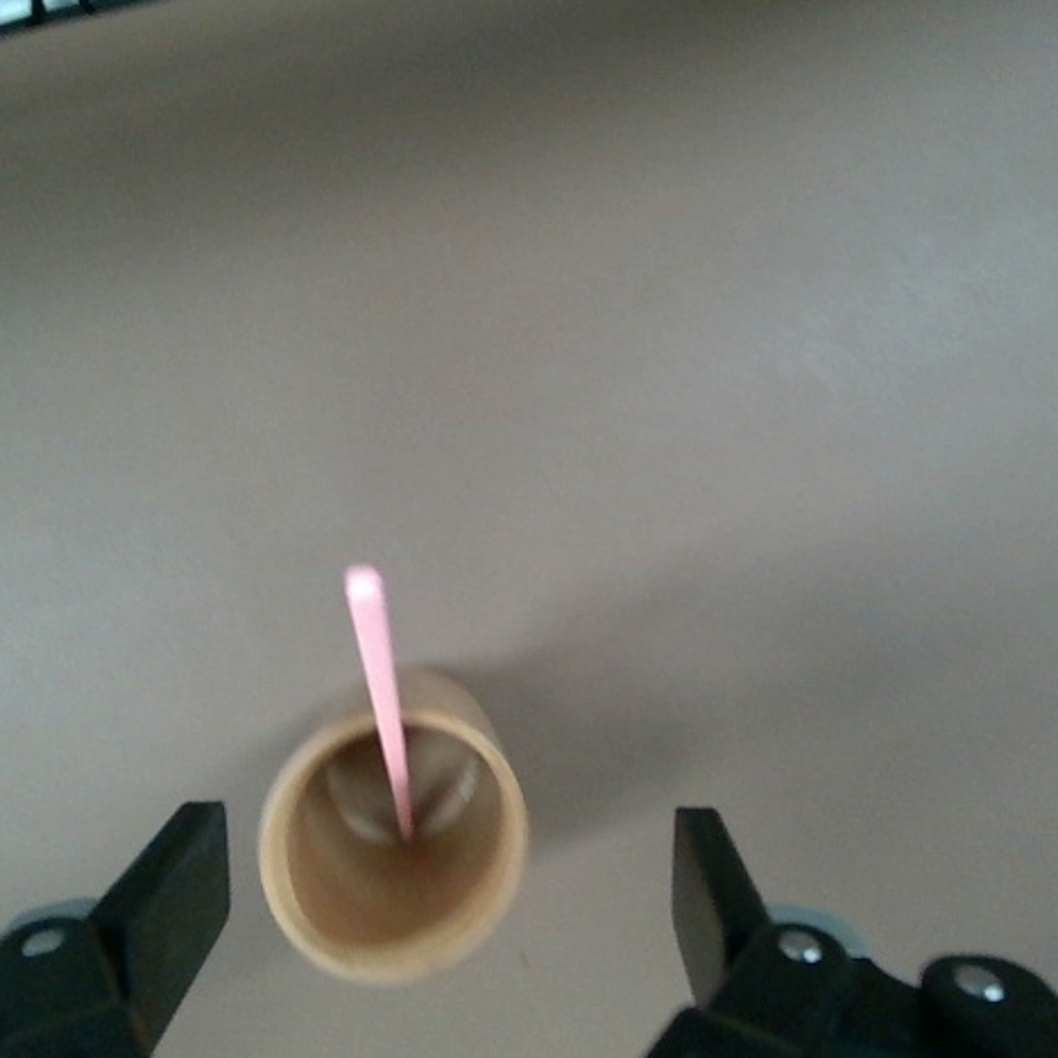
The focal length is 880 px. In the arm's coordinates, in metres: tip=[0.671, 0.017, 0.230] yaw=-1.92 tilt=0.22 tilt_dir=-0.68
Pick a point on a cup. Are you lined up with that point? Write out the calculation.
Cup: pixel (381, 909)
Where the gripper would land: (452, 740)
Offset right in the picture: about -0.024 m
Offset up in the picture: about -0.064 m
Picture right, in the arm's axes = (cos(yaw), sin(yaw)) = (cos(-1.92), sin(-1.92)) = (-0.342, -0.940)
Picture up, in the arm's axes = (-sin(yaw), cos(yaw)) = (0.940, -0.342)
Move = offset right * picture right + offset up * picture up = -0.024 * (-0.342, -0.940) + (-0.064) * (0.940, -0.342) = (-0.052, 0.044) m
Target = tip + move = (0.671, 0.017) + (-0.052, 0.044) = (0.619, 0.061) m
Length of the move = sqrt((-0.052)^2 + 0.044^2) = 0.068 m
Lined up (within 0.02 m)? 0.068 >= 0.02, so no
